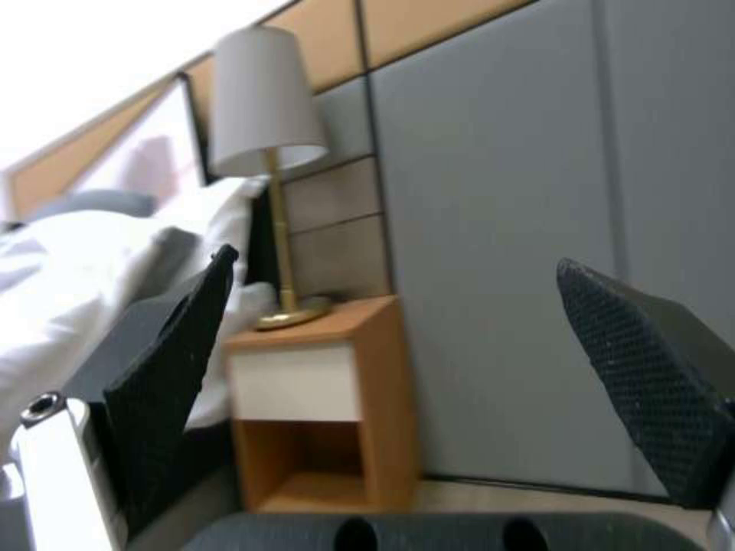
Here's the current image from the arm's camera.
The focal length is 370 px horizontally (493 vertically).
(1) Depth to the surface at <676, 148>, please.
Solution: 75.4cm
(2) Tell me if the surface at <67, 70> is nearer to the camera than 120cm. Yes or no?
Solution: no
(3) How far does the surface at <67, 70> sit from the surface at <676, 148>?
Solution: 216.1cm
